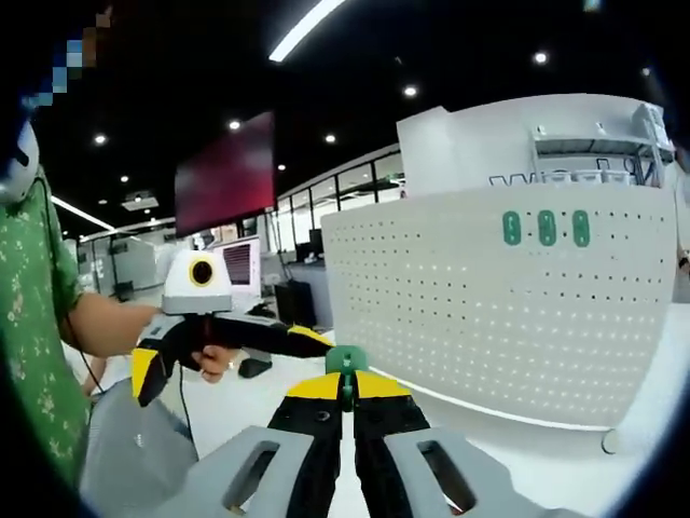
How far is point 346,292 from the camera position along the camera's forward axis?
0.52 meters

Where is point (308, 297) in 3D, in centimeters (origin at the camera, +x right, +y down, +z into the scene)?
(-45.8, 35.3, 261.4)

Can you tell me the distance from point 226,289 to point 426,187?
2698 millimetres

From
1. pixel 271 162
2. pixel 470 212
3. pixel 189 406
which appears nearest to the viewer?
pixel 470 212

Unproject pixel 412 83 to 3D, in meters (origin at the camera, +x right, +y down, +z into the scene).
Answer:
(0.794, -2.270, 2.063)

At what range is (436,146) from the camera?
2.28m

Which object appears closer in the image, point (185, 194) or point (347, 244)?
point (347, 244)

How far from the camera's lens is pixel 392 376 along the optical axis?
45.5cm

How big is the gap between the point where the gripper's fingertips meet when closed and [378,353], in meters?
0.38

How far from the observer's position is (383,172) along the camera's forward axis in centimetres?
375.6

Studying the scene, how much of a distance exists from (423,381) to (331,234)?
0.38 metres

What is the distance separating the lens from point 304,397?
0.255 ft

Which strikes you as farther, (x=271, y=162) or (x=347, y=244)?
(x=271, y=162)

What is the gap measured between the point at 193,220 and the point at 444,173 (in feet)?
8.11

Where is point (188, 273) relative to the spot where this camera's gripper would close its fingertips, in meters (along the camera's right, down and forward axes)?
(-0.164, -0.049, 0.052)

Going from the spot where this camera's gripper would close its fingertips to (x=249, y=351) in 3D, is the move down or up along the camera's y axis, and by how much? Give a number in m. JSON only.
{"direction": "down", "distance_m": 0.032}

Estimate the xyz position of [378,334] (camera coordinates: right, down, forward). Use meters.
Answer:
(0.065, 0.142, 0.466)

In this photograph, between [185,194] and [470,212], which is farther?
[185,194]

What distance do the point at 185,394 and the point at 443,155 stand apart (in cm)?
286.3

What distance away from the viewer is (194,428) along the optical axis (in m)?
0.28

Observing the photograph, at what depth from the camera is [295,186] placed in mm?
5392

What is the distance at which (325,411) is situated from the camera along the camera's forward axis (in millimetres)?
69

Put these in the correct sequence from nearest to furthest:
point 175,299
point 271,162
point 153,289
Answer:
point 175,299, point 271,162, point 153,289

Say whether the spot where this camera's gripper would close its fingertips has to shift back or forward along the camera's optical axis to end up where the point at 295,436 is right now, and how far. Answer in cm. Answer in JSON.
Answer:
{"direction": "back", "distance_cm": 7.5}

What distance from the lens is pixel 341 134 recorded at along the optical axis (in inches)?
134.92

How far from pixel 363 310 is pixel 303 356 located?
30.6 centimetres

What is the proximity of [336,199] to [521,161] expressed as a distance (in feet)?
12.10
